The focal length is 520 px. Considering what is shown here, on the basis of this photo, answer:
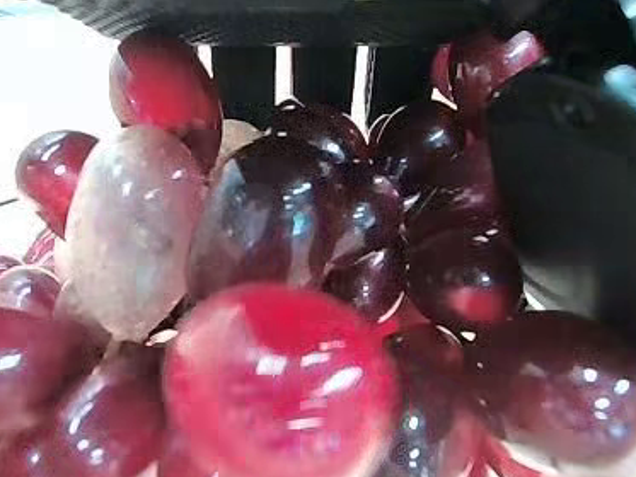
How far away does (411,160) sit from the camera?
0.10 meters

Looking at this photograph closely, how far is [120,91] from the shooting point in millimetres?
79

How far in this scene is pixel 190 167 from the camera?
0.239ft

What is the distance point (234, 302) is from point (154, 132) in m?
0.03

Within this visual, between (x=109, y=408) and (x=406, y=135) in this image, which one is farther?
(x=406, y=135)

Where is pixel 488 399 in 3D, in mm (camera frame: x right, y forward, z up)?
(23, 75, -22)

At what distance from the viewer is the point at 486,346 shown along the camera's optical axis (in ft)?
0.25

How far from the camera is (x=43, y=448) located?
0.06 meters

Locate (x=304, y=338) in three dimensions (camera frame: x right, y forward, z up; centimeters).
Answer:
(-0.2, 5.8, -1.1)

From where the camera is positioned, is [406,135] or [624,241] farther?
[406,135]

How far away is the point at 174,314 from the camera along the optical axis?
0.237ft

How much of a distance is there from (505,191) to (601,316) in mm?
20

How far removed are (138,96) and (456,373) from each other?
6.3 centimetres

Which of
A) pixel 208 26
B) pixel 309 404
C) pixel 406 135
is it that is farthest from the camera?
pixel 406 135

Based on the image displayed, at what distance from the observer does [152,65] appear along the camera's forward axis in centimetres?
7.9

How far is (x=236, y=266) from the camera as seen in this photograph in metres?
0.07

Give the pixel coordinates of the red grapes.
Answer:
(248, 404)

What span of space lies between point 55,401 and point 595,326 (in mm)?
71
